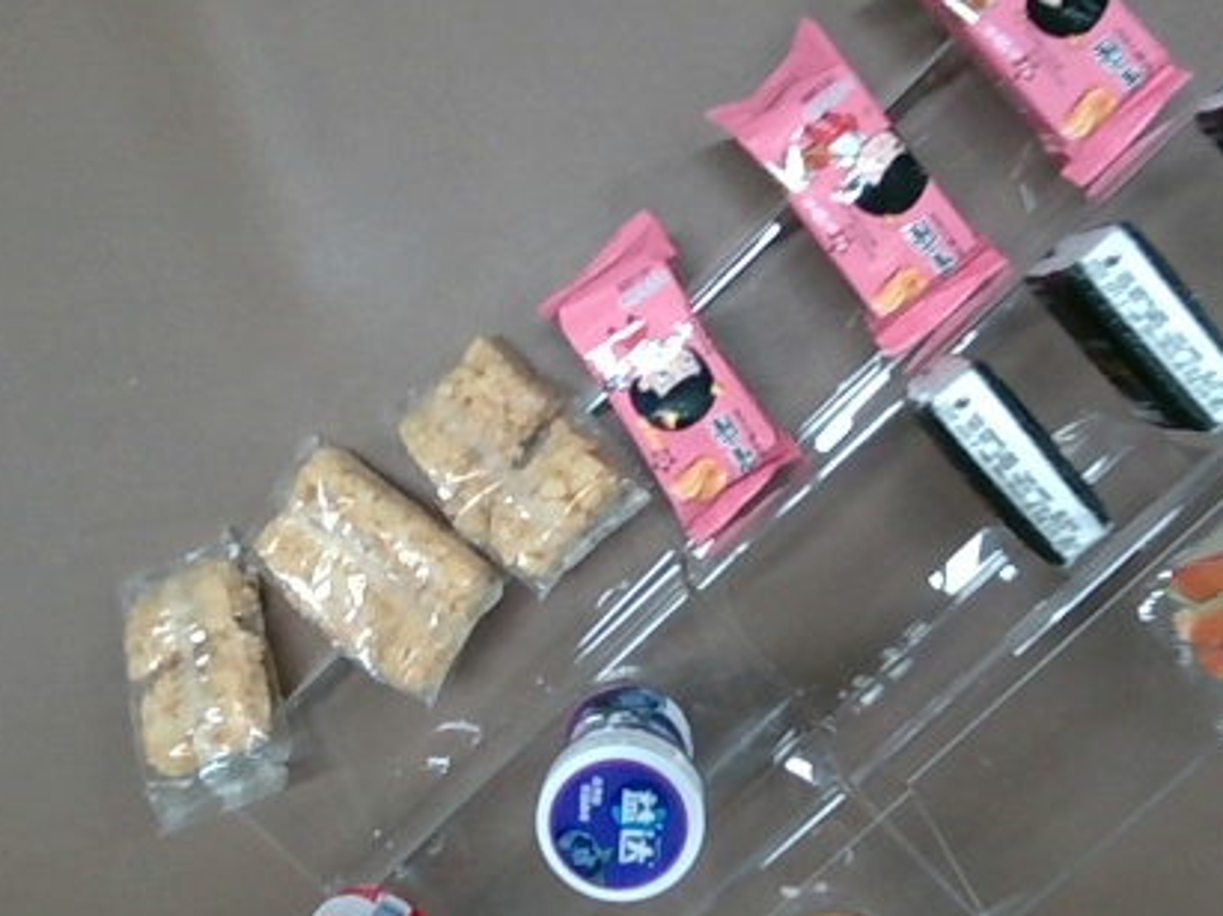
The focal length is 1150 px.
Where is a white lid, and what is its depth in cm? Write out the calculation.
Pixel: (623, 750)
Edge pixels: (620, 730), (620, 899)
Apparent size = 899 - 730 = 169 px
Real size ≈ 5.7 cm
Depth = focal length * real size / apparent size = 1150 * 5.7 / 169 = 38.8 cm
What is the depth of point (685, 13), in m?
0.493
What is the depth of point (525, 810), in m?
0.550
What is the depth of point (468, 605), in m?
0.484
